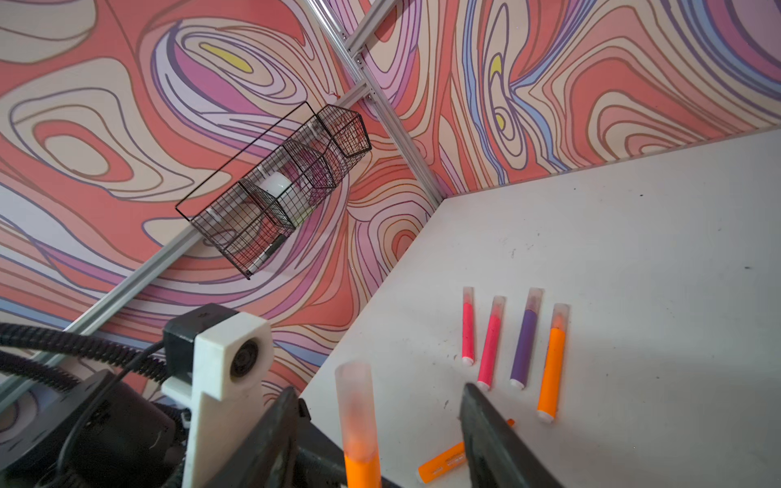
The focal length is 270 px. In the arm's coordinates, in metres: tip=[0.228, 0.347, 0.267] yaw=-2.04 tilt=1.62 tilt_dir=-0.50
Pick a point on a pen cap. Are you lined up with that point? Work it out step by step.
Pen cap: at (559, 321)
Going straight down, the gripper lands: below the picture
Offset right in the picture ≈ 0.104 m
Offset up in the picture ≈ 0.200 m
Picture right, in the arm's axes = (cos(yaw), sin(yaw)) = (cos(-2.04), sin(-2.04)) = (-0.452, -0.892)
Picture up, in the arm's axes = (-sin(yaw), cos(yaw)) = (0.892, -0.452)
Move = offset right × picture right + offset up × picture up = 0.104 × (-0.452, -0.892) + 0.200 × (0.892, -0.452) = (0.131, -0.183) m
Goal = tip + move = (0.228, 0.347) + (0.131, -0.183) = (0.359, 0.164) m
Distance to move = √(0.131² + (-0.183)²) = 0.225 m
Lined up (within 0.02 m)? 0.225 ≥ 0.02, so no
